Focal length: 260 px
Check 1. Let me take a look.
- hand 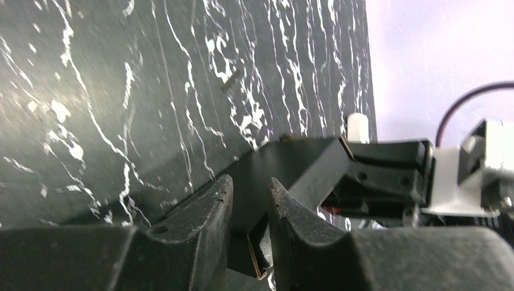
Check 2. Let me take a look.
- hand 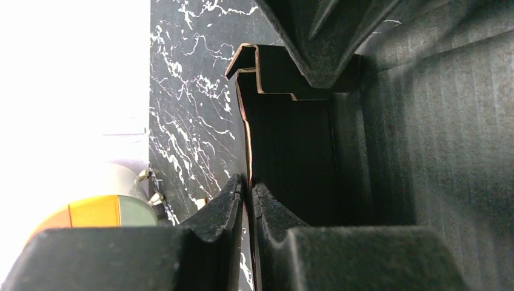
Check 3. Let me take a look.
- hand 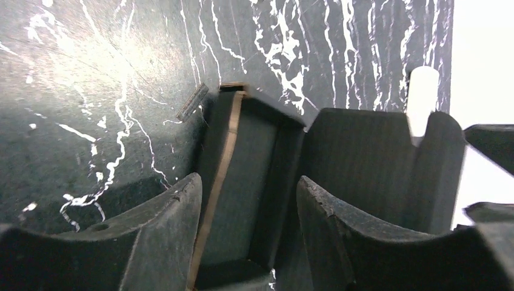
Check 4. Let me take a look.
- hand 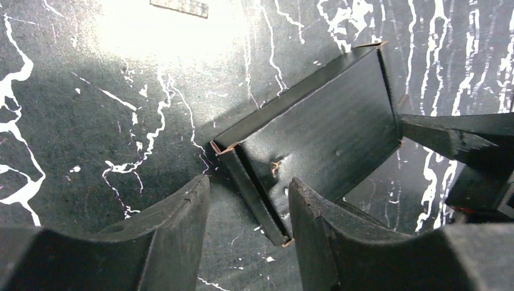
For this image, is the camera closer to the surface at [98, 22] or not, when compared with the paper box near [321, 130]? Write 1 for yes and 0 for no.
1
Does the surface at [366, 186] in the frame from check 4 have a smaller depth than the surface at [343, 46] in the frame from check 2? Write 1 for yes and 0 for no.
0
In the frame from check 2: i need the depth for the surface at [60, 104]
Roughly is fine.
21in
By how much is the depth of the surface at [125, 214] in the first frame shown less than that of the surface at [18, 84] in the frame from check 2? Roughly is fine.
13in
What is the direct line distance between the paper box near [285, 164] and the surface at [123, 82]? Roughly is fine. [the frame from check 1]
5in
